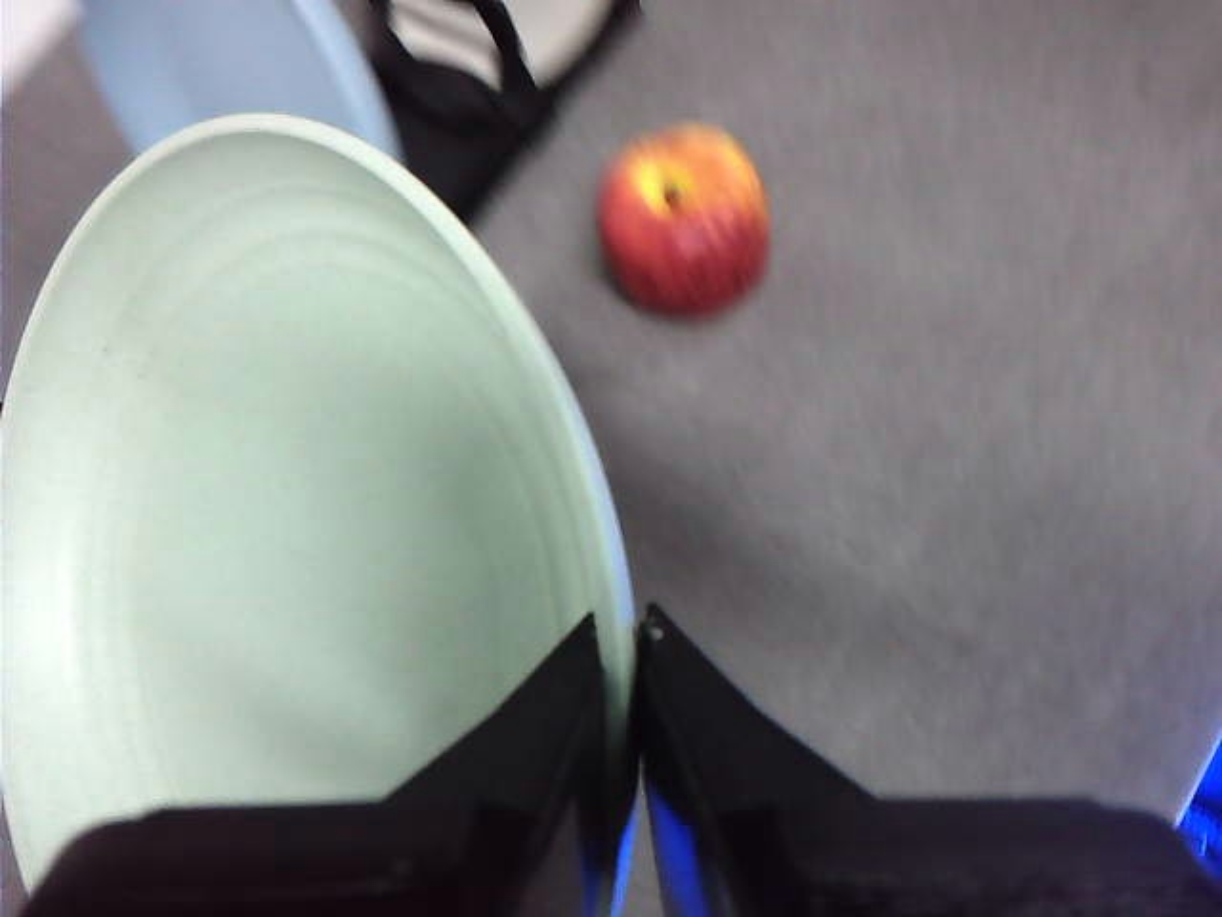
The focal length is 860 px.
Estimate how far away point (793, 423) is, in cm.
35.7
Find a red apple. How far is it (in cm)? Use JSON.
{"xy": [684, 201], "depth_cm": 34.2}
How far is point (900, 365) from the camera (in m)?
0.355
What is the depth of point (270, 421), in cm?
18.2
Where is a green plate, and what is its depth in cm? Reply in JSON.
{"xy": [312, 516], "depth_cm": 17.9}
